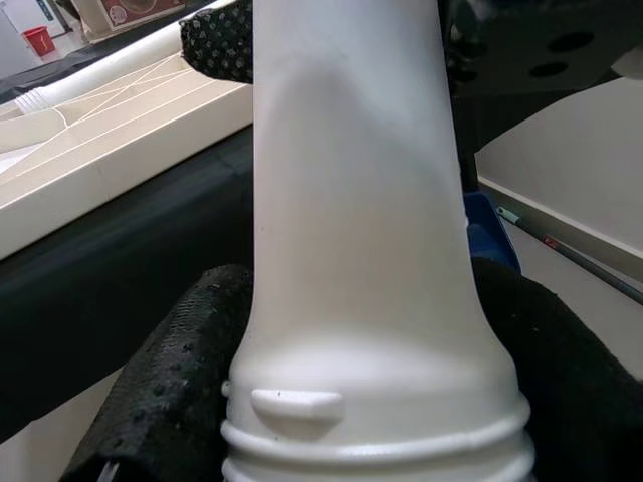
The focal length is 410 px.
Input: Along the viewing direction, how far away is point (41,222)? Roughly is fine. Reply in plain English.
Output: Its depth is about 30 cm.
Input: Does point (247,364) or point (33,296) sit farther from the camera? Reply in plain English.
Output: The more distant is point (33,296).
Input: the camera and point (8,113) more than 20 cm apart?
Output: Yes
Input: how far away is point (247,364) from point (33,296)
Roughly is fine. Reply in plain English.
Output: About 29 cm, straight-line.
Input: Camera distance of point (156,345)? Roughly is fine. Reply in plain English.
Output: It's about 6 cm away.
